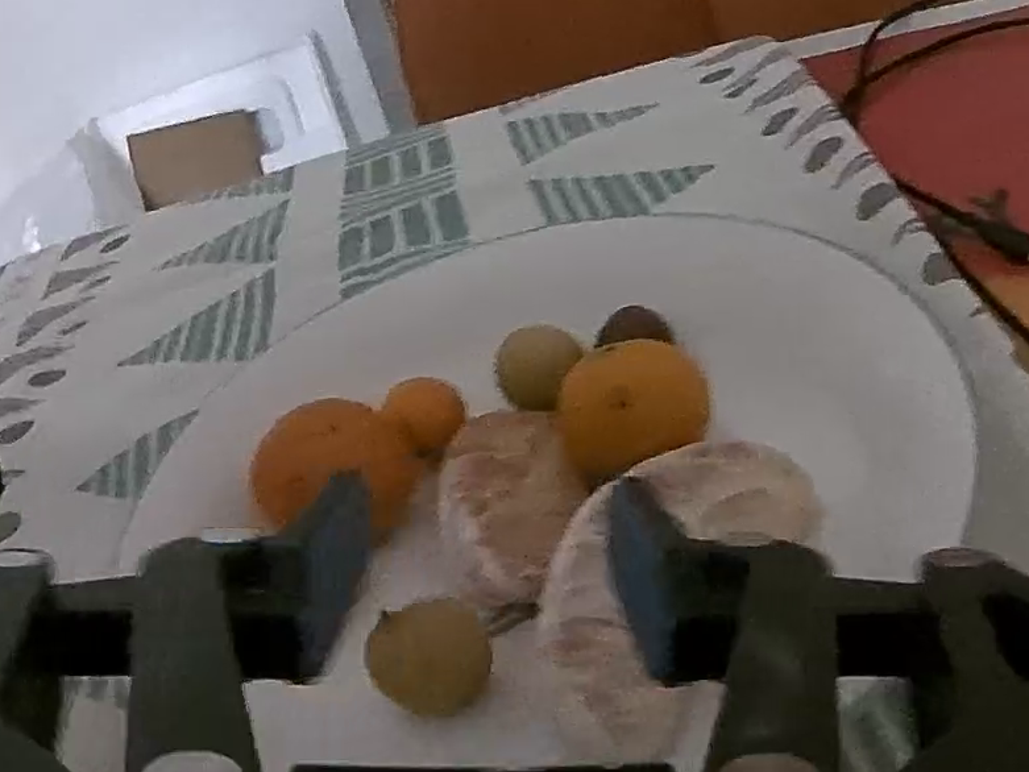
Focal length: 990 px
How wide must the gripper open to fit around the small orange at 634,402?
4 cm
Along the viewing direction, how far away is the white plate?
23 cm
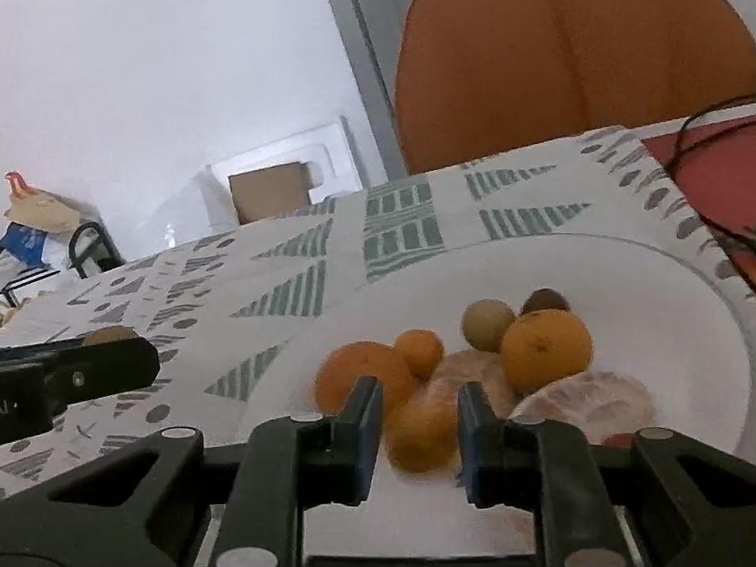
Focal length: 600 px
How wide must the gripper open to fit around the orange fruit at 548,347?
4 cm
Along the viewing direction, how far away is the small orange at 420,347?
27 cm
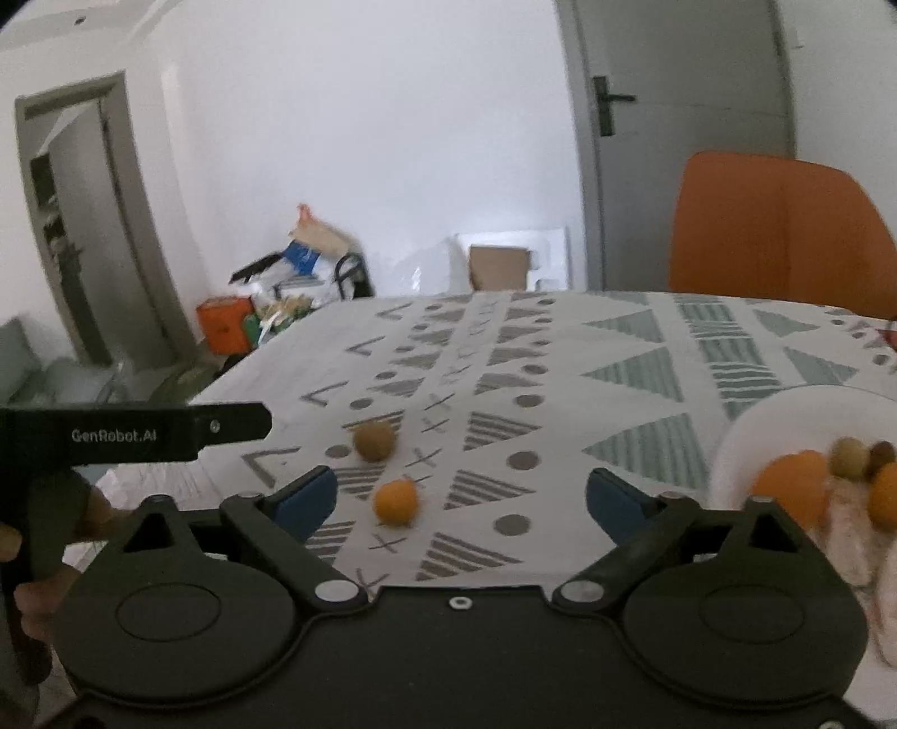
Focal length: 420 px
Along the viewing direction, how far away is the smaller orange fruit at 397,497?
21 cm
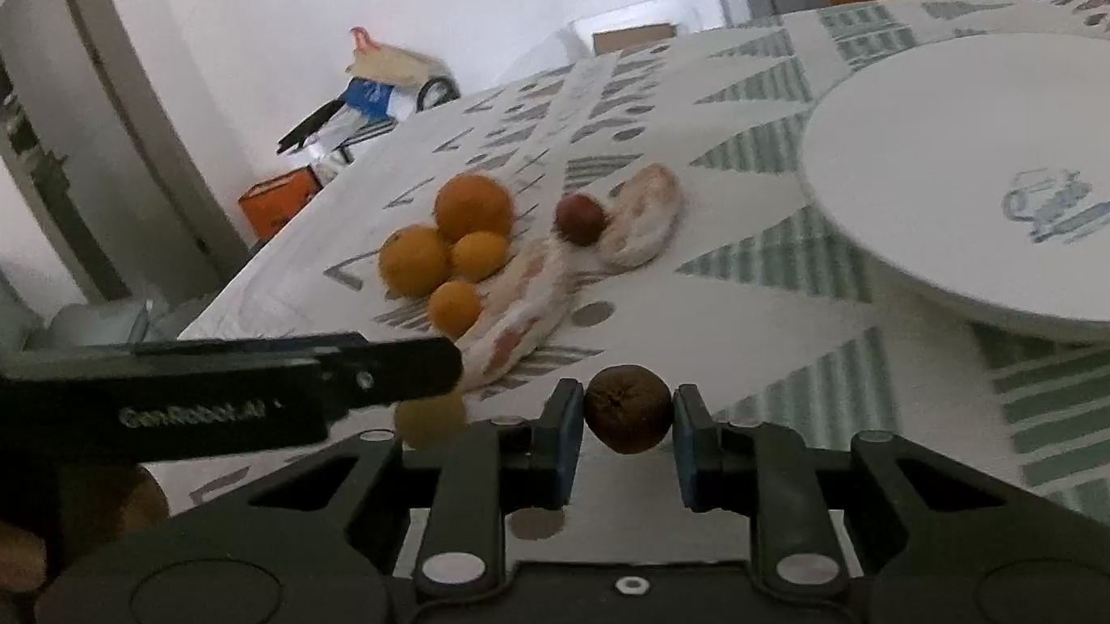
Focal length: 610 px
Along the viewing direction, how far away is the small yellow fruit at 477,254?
29 cm
